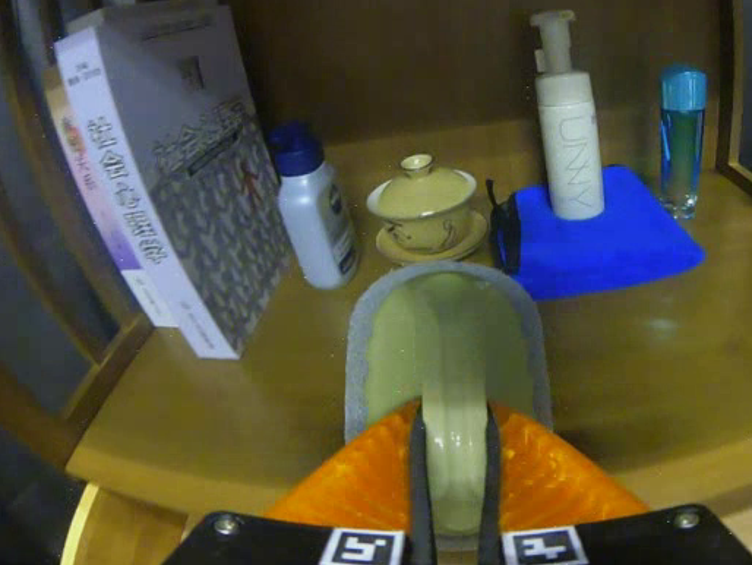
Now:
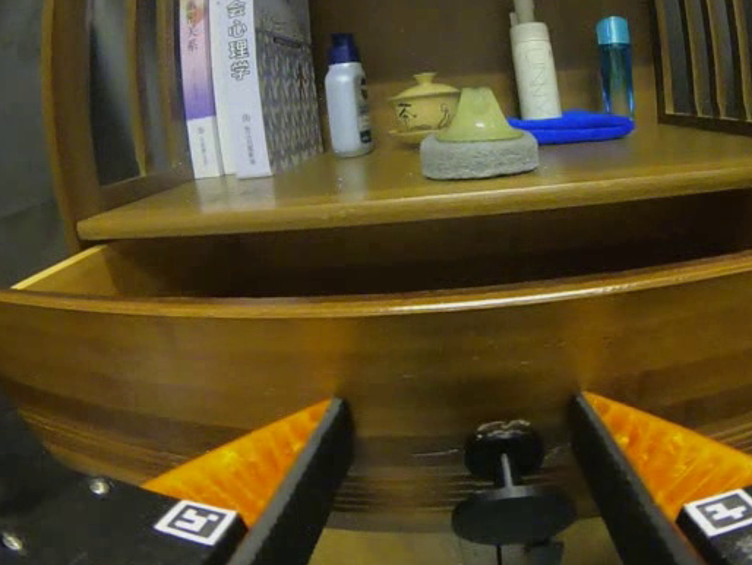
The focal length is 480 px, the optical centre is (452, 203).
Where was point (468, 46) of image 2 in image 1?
[477, 84]
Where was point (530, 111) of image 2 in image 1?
[564, 203]
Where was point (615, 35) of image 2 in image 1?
[690, 100]
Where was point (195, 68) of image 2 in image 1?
[103, 212]
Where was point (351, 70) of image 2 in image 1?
[314, 185]
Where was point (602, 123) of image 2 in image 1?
[663, 253]
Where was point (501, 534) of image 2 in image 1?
on the gripper
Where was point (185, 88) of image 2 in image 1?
[102, 233]
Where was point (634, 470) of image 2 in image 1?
on the gripper
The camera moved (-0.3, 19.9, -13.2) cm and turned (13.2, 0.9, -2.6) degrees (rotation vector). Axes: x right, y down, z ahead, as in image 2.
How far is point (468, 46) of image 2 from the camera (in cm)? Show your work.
Match in image 1: (477, 84)
Lens distortion: too large to triangulate
Depth ≈ 55.2 cm
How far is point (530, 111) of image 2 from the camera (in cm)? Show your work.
Match in image 1: (564, 203)
Lens distortion: too large to triangulate
Depth ≈ 49.2 cm
